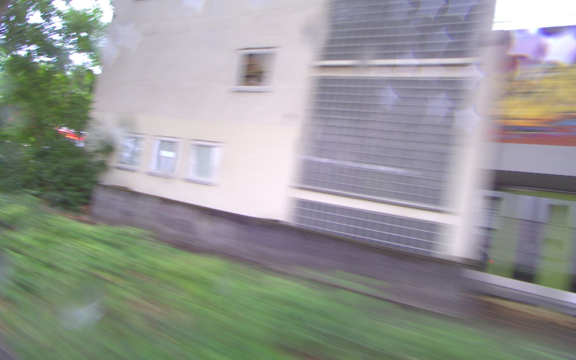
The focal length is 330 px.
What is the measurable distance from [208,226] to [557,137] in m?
7.58

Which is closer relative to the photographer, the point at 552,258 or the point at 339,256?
the point at 339,256

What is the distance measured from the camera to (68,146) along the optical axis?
35.5 ft

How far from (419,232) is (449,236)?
606mm

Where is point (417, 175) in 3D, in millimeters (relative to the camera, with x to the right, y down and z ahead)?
(2953, -98, 7665)

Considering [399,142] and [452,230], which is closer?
[452,230]

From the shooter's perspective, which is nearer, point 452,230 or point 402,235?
point 452,230

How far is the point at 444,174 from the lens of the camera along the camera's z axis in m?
7.42

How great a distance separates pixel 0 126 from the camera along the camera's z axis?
1350 cm

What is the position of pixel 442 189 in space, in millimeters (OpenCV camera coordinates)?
(3412, 206, 7425)

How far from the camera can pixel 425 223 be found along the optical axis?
743cm

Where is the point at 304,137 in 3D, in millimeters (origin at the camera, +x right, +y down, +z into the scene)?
(439, -1077, 8821)

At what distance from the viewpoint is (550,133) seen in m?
6.94

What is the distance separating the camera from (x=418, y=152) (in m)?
7.74

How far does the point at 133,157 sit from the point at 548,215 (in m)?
15.7

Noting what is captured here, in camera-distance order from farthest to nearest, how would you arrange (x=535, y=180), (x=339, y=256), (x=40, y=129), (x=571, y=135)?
(x=40, y=129) > (x=535, y=180) > (x=571, y=135) > (x=339, y=256)

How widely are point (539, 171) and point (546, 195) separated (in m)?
1.63

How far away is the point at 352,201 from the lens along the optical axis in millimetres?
8122

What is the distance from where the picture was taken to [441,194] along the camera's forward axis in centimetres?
740

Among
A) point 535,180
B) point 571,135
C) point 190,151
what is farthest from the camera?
point 190,151

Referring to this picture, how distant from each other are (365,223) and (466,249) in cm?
215

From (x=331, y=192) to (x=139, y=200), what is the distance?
522cm

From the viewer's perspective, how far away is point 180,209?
8230 millimetres
